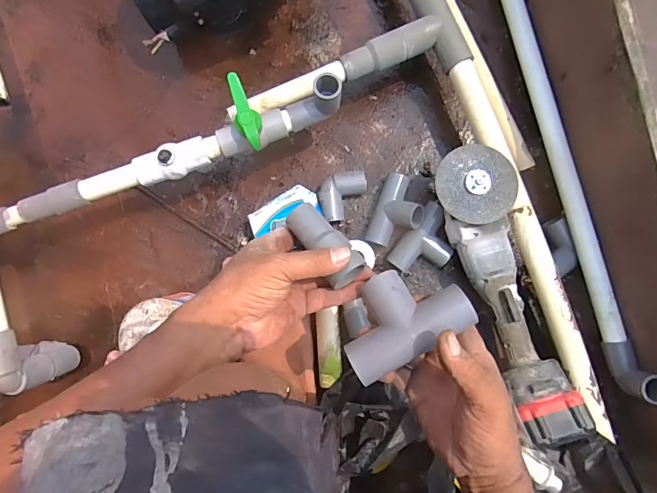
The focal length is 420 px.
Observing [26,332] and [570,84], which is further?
[26,332]

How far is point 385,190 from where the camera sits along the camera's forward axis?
1.921ft

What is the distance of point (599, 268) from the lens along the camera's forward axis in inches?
20.85

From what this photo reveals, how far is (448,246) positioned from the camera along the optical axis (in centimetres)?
57.1

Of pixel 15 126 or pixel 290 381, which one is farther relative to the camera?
pixel 15 126

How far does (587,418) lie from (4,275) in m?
0.796

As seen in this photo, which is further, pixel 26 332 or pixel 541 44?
pixel 26 332

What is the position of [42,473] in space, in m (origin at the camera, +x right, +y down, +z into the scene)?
(-0.098, 0.078, 0.144)

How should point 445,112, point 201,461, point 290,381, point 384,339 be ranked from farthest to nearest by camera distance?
point 445,112
point 290,381
point 384,339
point 201,461

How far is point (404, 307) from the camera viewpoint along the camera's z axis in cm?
37.2

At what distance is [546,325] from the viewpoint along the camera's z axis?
54.3 cm

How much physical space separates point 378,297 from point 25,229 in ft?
1.826

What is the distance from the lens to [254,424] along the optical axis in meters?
0.215

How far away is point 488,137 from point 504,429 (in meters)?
0.350

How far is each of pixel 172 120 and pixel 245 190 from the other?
6.20 inches

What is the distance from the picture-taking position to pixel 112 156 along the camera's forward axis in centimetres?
63.4

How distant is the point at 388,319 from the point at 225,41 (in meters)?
0.494

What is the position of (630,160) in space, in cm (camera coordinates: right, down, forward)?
(33.7, -9.6, 46.7)

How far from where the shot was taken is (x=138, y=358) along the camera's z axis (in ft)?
0.989

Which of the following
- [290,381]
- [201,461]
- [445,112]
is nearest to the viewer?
[201,461]

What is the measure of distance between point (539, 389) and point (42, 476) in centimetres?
49.6

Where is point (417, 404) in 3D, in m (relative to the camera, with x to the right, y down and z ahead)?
(0.085, 0.151, 0.400)

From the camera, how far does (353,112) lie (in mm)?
613
